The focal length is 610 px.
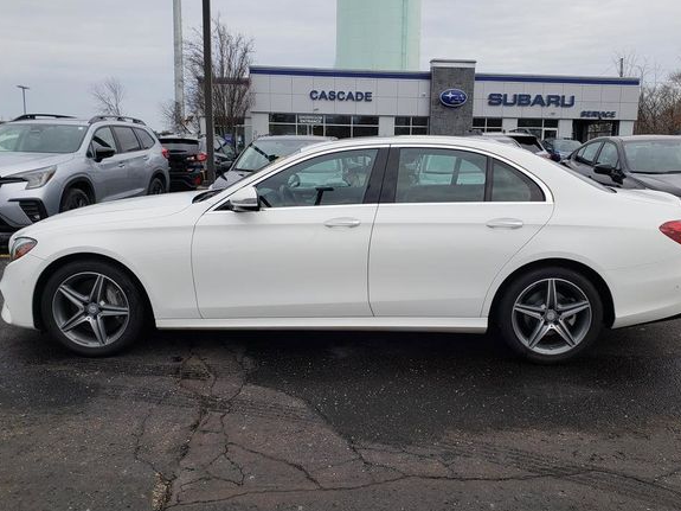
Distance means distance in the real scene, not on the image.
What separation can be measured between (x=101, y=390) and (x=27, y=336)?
4.71ft

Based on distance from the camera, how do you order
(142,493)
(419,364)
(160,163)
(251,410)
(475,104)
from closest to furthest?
(142,493) < (251,410) < (419,364) < (160,163) < (475,104)

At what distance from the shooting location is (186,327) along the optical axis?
4.38 meters

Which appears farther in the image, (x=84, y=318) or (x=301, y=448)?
(x=84, y=318)

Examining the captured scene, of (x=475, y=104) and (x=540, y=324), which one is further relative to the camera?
(x=475, y=104)

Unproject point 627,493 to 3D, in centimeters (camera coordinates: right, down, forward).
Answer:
(134, 111, 283)

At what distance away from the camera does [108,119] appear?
1022cm

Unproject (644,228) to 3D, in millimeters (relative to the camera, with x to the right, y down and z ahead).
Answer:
(2101, -188, 4142)

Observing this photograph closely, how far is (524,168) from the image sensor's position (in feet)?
14.1

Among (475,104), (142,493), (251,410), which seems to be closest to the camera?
(142,493)

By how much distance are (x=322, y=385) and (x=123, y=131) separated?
7.97 meters

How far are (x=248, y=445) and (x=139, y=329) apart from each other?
159 centimetres

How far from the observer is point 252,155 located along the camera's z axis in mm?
10312

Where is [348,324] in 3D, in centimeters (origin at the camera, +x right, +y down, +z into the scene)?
(6, 48, 424)

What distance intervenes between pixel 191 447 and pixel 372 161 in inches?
89.0

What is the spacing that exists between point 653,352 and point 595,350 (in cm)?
45

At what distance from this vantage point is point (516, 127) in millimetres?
38431

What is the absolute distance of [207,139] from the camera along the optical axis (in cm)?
1296

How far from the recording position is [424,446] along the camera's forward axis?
3.27 m

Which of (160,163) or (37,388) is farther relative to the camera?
(160,163)

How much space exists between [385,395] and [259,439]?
3.01ft

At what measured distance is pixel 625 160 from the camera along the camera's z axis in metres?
8.40

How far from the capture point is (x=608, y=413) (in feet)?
12.0
